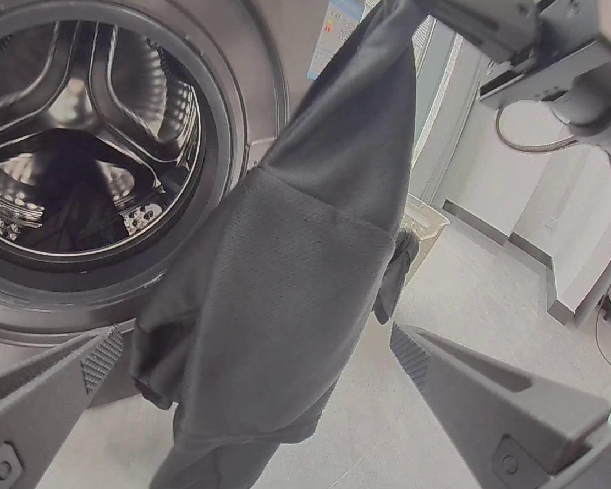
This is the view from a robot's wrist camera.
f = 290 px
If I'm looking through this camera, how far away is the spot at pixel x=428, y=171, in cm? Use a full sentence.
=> The camera sees the spot at pixel x=428, y=171 at a depth of 199.2 cm.
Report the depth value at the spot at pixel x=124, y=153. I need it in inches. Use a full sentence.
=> From the lens, the spot at pixel x=124, y=153 is about 18.1 in away.
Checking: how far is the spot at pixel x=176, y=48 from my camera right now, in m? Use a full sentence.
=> The camera is separated from the spot at pixel x=176, y=48 by 0.180 m.
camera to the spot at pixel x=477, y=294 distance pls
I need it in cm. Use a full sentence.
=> The distance between the lens and the spot at pixel x=477, y=294 is 132.9 cm.
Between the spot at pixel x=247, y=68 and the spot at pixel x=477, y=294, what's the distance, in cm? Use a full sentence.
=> The direct distance between the spot at pixel x=247, y=68 and the spot at pixel x=477, y=294 works out to 146.7 cm.
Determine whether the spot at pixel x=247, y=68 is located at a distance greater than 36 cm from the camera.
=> No
